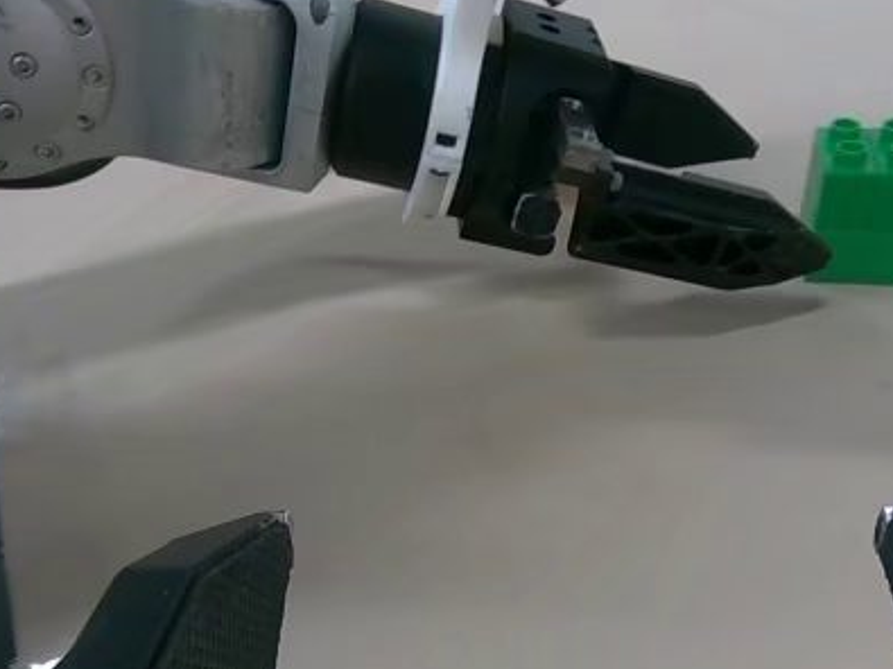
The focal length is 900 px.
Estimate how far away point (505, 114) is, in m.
0.229
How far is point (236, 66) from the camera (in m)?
0.217
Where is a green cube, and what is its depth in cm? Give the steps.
Pixel: (869, 204)
Endpoints: (862, 282), (870, 127)
Apparent span = sqrt((870 - 862)^2 + (282 - 127)^2) = 155 px
True span ≈ 4.7 cm
Depth = focal length * true span / apparent span = 900 * 4.7 / 155 = 27.3 cm
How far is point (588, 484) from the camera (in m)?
0.220
